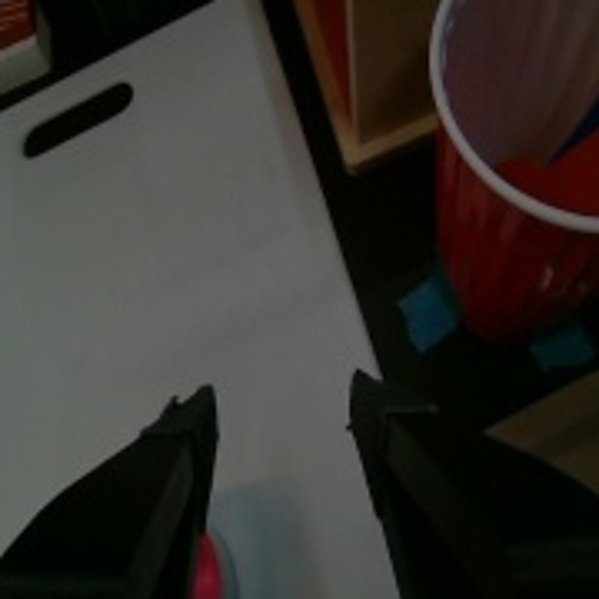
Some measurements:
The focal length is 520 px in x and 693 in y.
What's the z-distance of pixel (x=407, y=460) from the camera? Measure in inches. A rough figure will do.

4 in

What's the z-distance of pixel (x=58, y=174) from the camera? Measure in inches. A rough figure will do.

13 in

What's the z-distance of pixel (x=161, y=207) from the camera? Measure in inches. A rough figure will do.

12 in

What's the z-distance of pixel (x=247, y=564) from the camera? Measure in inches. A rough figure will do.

9 in

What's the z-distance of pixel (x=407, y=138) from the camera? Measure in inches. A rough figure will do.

12 in

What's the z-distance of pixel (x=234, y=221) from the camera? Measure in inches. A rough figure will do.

12 in

